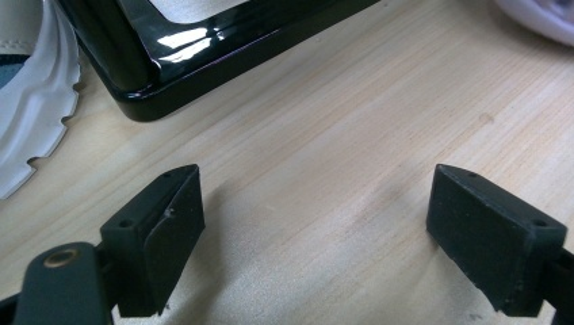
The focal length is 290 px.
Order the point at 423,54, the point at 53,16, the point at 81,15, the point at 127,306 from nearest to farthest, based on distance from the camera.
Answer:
the point at 127,306 < the point at 81,15 < the point at 53,16 < the point at 423,54

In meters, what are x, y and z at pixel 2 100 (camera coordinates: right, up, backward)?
(-0.097, 0.021, -0.099)

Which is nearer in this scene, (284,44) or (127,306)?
(127,306)

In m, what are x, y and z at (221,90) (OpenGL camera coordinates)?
(-0.030, 0.033, -0.131)

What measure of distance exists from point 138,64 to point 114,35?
13 millimetres

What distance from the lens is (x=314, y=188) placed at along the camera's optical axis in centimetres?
10.9

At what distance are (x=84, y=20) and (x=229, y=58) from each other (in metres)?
0.052

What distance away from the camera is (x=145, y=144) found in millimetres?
118

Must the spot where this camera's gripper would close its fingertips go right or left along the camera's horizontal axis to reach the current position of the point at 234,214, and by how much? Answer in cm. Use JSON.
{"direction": "left", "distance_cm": 2.8}

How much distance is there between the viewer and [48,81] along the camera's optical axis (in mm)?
112

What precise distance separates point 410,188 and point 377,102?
1.64 inches

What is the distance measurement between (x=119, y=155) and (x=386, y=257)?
107 millimetres

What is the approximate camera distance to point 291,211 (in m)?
0.105

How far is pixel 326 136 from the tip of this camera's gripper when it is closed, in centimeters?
2.1

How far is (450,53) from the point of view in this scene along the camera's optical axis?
14.4cm

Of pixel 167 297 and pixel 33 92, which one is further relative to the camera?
pixel 33 92

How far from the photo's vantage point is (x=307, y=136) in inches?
4.73

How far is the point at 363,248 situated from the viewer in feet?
0.325

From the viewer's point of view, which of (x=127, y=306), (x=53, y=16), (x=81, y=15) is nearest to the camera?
(x=127, y=306)

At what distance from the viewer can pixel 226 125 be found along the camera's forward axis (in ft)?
0.402

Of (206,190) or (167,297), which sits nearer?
(167,297)

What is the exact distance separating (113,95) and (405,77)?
0.126m

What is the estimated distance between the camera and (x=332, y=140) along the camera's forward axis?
119 millimetres

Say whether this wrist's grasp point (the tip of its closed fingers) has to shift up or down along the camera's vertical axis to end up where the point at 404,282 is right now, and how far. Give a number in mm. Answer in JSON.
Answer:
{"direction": "down", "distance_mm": 31}

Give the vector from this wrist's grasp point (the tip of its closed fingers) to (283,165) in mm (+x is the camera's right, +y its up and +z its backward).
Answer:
(-11, 6, 0)

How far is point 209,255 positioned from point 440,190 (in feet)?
0.244

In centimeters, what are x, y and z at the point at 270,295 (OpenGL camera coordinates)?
(-0.5, -4.2, -9.2)
